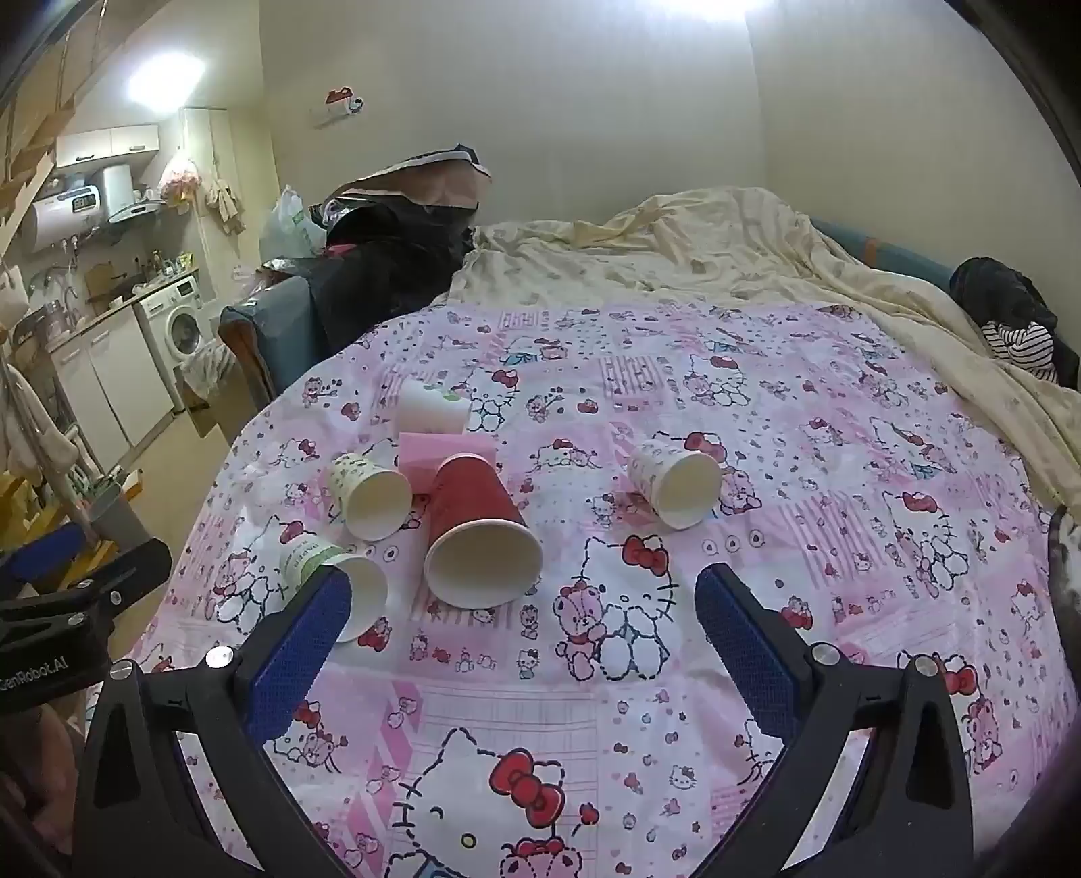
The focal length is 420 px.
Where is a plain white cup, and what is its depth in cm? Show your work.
Location: (432, 406)
Opposite edges: (397, 405), (469, 408)
Span in pixels = √((469 − 397)² + (408 − 405)²) = 72 px
True span ≈ 8.3 cm
Depth = focal length × true span / span in pixels = 420 × 8.3 / 72 = 48.4 cm
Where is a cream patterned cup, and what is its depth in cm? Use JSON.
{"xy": [368, 494], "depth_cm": 34.4}
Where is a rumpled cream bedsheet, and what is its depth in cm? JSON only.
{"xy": [709, 257], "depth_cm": 108.9}
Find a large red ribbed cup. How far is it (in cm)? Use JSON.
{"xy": [476, 534], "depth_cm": 27.7}
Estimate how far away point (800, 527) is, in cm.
30.8
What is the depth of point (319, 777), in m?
0.182
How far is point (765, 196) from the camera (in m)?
1.094
